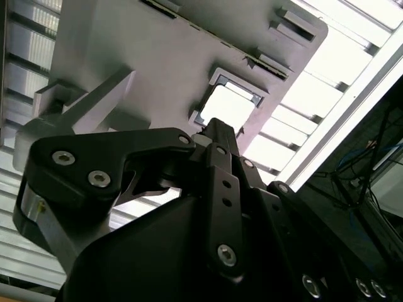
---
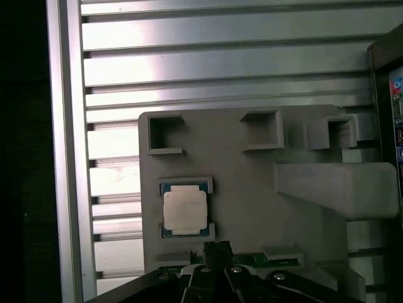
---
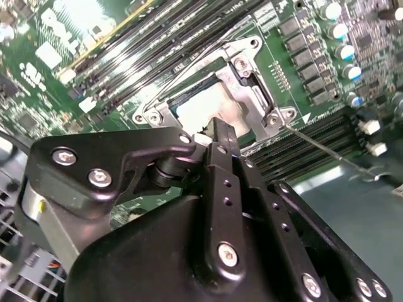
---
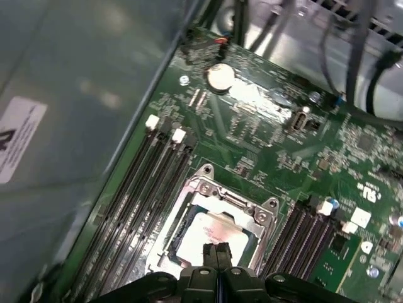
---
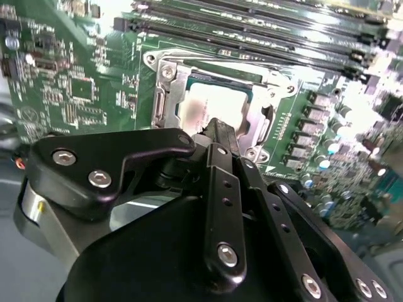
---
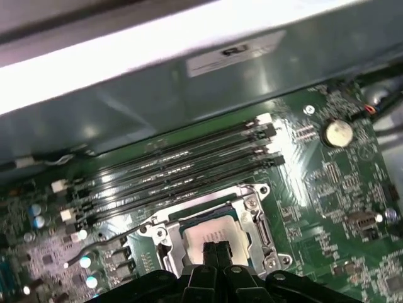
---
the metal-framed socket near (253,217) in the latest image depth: 18.4 centimeters
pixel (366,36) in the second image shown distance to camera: 27.8 centimeters
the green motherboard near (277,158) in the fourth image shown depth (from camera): 19.2 centimeters
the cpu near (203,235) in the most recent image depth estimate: 18.0 centimeters
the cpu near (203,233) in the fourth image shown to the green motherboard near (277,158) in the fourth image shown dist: 7.9 centimeters
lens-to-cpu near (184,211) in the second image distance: 24.7 centimeters
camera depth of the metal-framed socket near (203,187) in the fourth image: 18.4 centimeters
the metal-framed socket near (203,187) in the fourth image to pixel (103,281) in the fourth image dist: 10.3 centimeters
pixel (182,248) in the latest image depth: 17.6 centimeters
